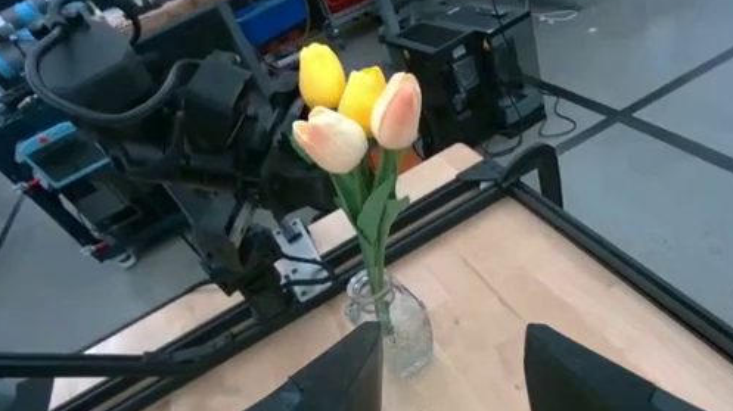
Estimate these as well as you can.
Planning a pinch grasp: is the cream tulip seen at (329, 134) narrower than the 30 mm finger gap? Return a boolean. false
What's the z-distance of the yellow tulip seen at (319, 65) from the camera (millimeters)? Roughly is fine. 320 mm
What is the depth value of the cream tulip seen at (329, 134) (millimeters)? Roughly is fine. 285 mm
